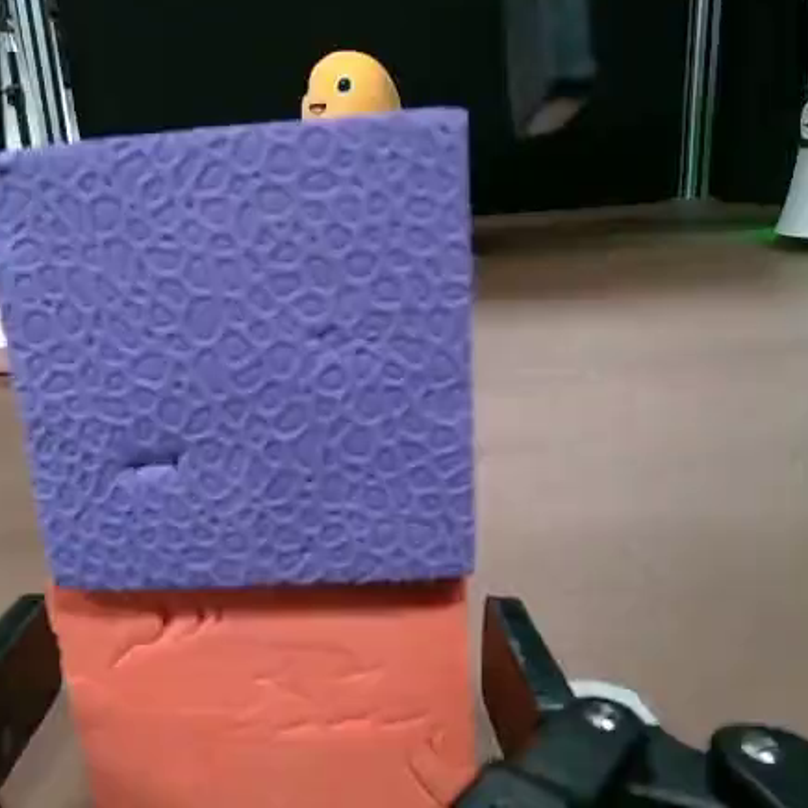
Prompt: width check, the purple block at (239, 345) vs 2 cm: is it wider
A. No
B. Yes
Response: B.

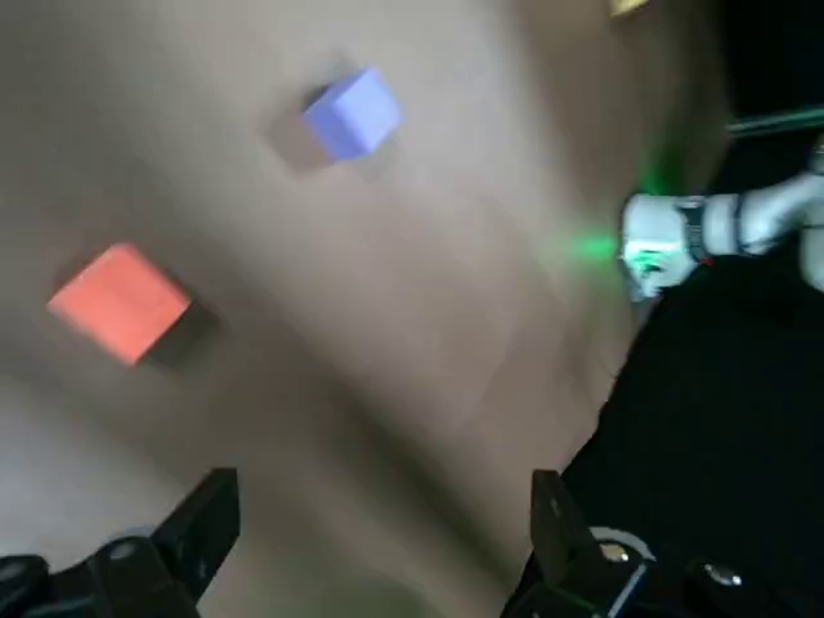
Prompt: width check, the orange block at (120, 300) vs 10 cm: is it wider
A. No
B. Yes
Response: A.

